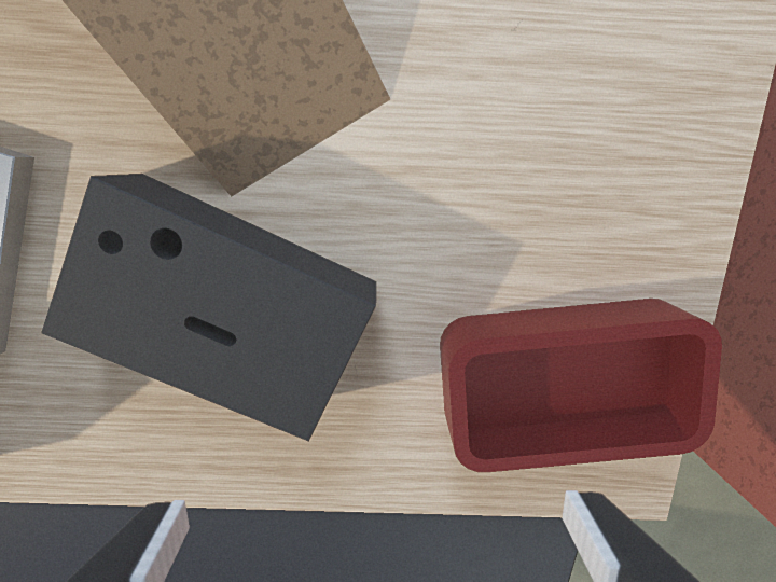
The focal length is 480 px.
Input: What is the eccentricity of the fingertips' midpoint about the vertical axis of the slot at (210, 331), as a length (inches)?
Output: About 2 in
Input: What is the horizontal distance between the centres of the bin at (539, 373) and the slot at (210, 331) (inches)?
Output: About 6 in
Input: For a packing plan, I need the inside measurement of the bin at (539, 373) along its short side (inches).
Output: About 2 in
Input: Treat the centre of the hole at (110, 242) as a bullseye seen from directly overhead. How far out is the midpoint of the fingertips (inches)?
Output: About 4 in
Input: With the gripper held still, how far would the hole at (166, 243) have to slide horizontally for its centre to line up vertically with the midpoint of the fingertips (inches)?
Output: About 3 in
